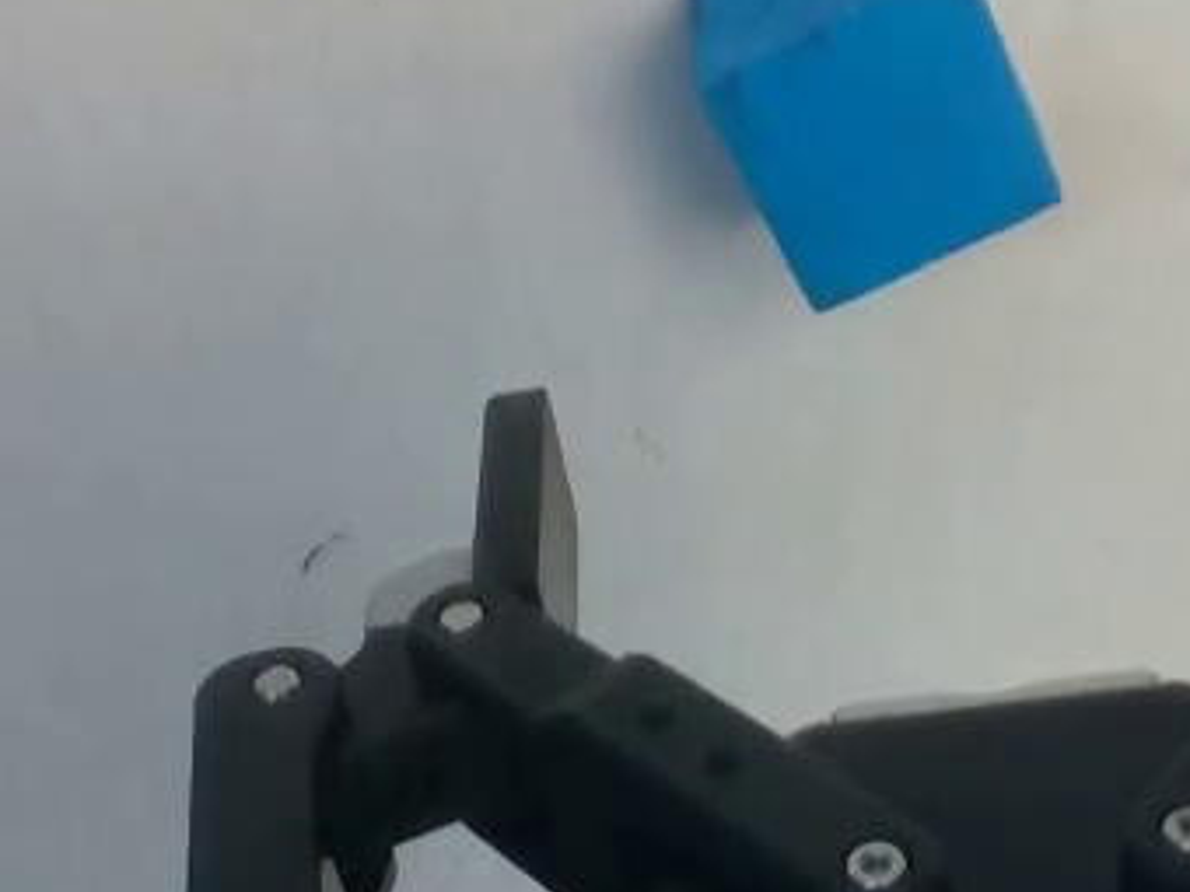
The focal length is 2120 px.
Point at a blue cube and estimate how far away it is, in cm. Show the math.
Position in the image: (869, 82)
Endpoints: (724, 153), (994, 28)
Span in the image = √((994 − 724)² + (153 − 28)²) = 298 px
Physical span ≈ 4.9 cm
Distance = focal length × physical span / span in the image = 2120 × 4.9 / 298 = 34.9 cm
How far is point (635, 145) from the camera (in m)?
0.42
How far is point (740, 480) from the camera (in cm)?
47.0
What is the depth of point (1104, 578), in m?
0.49
